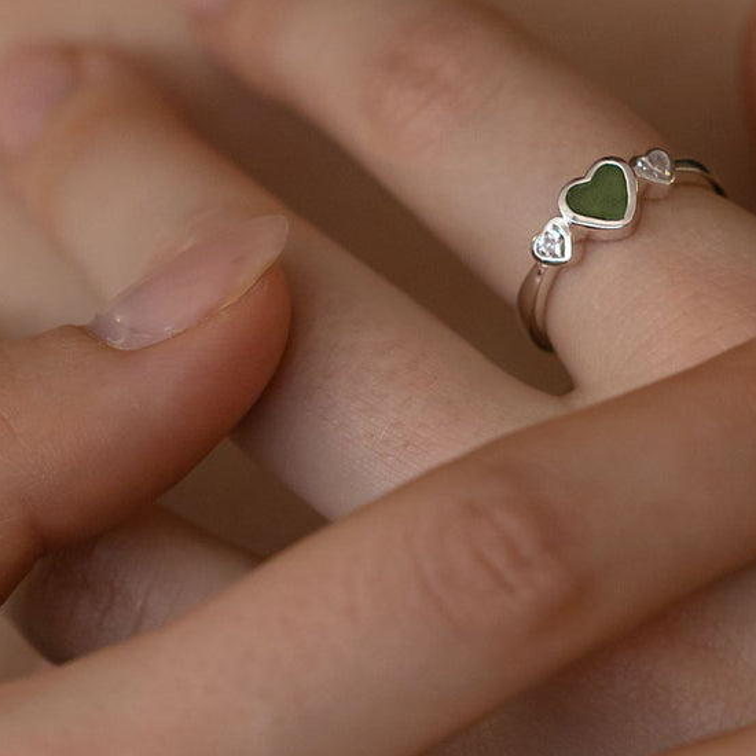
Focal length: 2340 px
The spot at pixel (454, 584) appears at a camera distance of 16.6 centimeters.
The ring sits 19.3 centimeters from the camera.
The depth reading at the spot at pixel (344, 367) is 19.2 centimeters.
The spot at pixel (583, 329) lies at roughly 19.4 centimeters from the camera.
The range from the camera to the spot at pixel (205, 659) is 16.4 centimeters.
